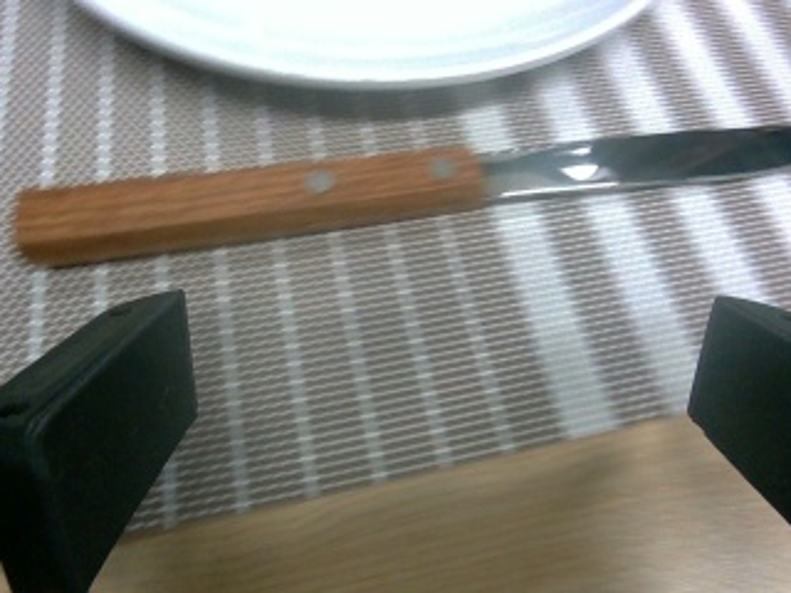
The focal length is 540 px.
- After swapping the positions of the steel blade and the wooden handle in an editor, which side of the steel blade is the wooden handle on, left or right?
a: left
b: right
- b
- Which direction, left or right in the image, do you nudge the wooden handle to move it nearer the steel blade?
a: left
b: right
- b
